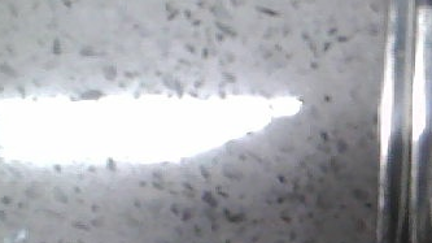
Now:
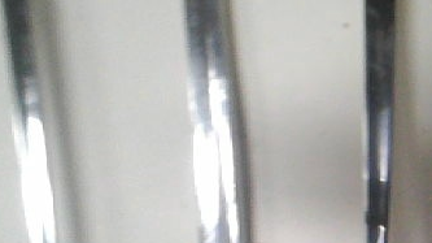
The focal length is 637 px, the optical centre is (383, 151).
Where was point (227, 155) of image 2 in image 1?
out of view
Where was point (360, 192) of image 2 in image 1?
out of view
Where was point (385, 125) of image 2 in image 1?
out of view
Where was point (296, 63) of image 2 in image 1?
out of view
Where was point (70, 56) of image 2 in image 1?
out of view
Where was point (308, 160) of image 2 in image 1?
out of view
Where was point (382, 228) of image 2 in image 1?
out of view
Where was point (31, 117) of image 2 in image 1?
out of view
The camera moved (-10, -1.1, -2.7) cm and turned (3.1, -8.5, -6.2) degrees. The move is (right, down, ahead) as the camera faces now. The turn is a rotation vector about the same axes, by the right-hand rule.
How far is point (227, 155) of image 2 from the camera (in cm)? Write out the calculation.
Same point in image 1: out of view, so can't triangulate
Estimated depth ≈ 16.3 cm
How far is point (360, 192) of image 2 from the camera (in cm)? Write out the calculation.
Same point in image 1: out of view, so can't triangulate
Estimated depth ≈ 16.0 cm
